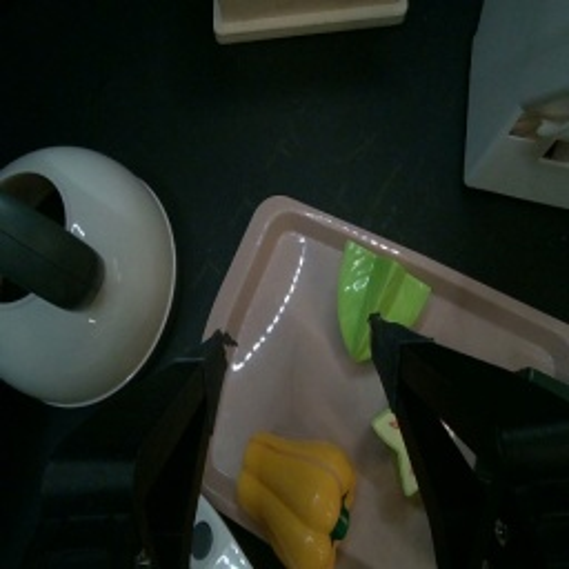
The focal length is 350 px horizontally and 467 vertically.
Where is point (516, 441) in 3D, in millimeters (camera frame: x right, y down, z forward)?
(48, 24, 72)

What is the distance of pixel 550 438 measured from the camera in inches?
2.84

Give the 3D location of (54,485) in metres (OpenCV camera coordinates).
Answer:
(-0.046, 0.030, 0.069)

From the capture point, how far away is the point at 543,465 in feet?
0.235

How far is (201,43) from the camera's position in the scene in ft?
1.017

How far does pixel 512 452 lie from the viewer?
0.071 m

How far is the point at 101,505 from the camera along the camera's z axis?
2.71 inches

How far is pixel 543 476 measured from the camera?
7.2 cm

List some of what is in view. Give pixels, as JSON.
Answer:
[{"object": "pink tray", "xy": [301, 245]}, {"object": "yellow pepper", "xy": [296, 490]}, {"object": "black knob", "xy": [78, 267]}]

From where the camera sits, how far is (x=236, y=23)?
298mm

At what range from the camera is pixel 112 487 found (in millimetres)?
69
